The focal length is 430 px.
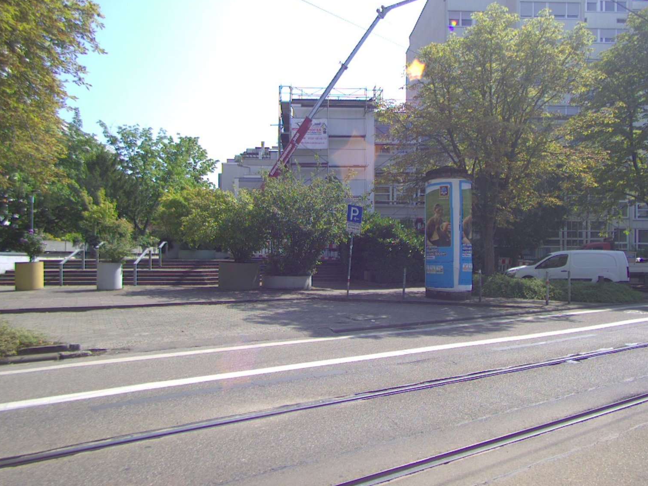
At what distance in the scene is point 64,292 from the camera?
47.4 feet

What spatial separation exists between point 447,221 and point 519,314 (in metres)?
3.72

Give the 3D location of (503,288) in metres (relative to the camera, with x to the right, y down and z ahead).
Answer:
(6.54, 1.61, 15.62)

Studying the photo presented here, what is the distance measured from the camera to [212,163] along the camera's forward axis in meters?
52.7

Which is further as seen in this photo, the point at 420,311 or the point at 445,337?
the point at 420,311

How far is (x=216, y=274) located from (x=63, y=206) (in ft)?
65.1

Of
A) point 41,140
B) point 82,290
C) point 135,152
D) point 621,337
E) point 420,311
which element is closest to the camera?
point 621,337

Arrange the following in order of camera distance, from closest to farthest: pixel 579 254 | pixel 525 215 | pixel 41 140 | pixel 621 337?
1. pixel 621 337
2. pixel 41 140
3. pixel 579 254
4. pixel 525 215

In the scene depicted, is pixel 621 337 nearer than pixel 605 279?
Yes

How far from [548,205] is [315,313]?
16563mm

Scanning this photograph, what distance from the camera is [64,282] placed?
17556 mm

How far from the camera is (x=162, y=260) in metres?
21.3

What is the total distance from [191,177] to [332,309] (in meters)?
35.3

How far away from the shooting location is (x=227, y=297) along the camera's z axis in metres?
13.6

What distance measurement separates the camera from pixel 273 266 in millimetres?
17417

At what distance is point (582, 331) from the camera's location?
29.1ft

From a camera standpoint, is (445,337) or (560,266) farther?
(560,266)

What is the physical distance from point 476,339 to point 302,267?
33.3 ft

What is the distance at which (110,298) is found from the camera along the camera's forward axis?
506 inches

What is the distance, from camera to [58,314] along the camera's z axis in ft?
33.8

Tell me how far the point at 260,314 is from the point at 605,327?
7.84 m

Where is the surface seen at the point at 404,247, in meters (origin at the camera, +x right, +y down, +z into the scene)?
(3.68, 0.21, 19.55)

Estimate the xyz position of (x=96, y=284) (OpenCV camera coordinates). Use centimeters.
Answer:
(-834, 145, 1538)
